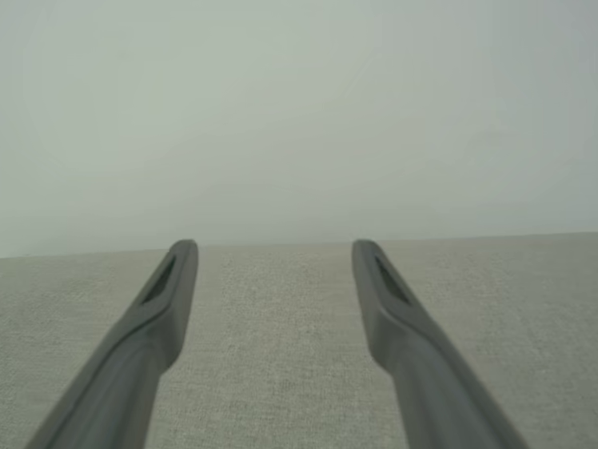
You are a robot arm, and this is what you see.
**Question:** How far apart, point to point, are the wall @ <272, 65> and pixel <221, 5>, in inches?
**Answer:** roughly 4.2 in

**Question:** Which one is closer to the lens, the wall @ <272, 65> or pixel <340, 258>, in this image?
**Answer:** pixel <340, 258>

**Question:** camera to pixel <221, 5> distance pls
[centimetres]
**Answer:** roughly 54.3 cm

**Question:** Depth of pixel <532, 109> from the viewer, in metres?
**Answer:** roughly 0.549 m

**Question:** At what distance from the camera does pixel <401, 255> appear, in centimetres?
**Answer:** roughly 42.2 cm

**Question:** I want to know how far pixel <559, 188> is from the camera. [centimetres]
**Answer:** roughly 58.9 cm

